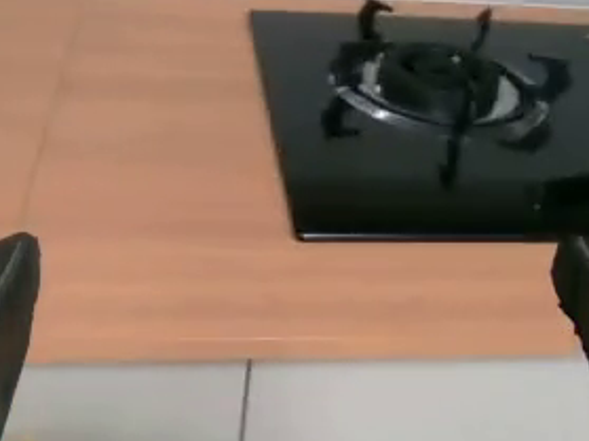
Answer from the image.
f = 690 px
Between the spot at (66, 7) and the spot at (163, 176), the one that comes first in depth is the spot at (163, 176).
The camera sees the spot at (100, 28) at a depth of 72 cm.
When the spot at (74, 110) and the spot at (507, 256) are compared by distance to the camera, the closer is the spot at (507, 256).
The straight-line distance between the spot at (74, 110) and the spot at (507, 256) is 37 cm.
